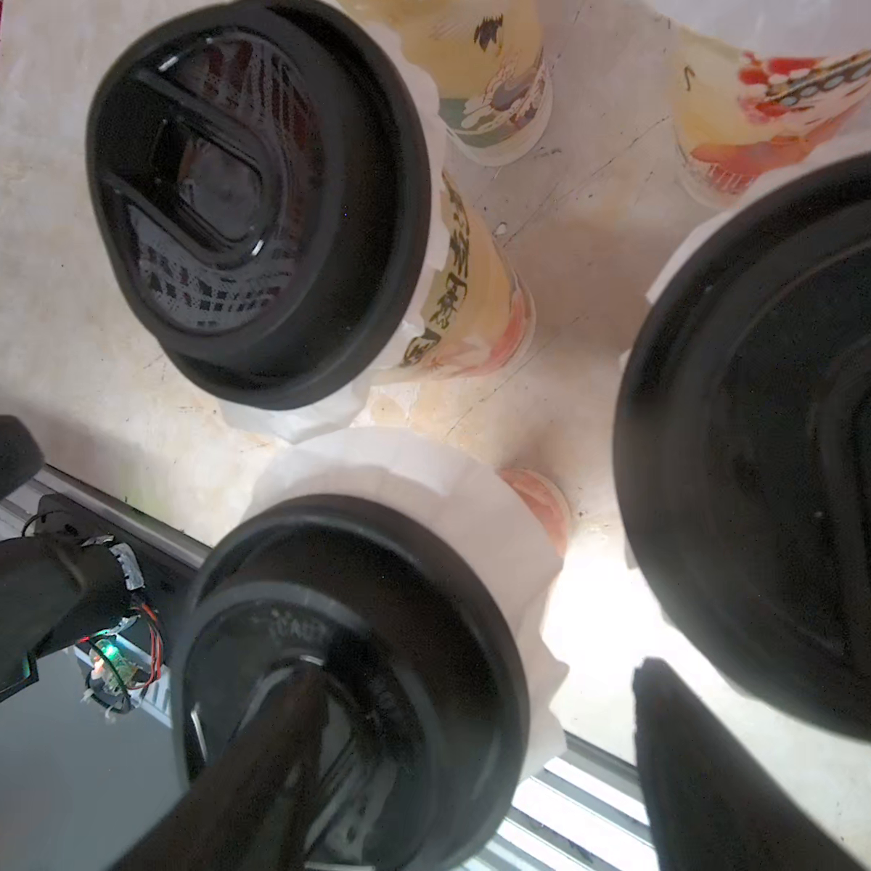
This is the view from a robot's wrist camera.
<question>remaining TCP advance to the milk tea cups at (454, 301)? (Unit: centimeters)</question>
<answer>8.9 cm</answer>
